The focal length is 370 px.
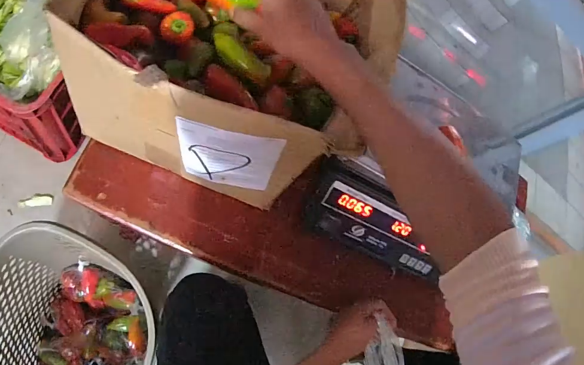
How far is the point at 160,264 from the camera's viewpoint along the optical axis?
86.9 centimetres

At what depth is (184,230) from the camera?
19.83 inches

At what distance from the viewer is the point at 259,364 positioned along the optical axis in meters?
0.452

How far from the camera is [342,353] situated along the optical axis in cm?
43.3

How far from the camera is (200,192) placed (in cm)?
52.6

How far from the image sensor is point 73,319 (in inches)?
26.92

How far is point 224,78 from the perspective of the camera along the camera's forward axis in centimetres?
38.1

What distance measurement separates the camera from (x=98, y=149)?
0.492 meters

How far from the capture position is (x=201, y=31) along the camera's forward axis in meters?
0.427
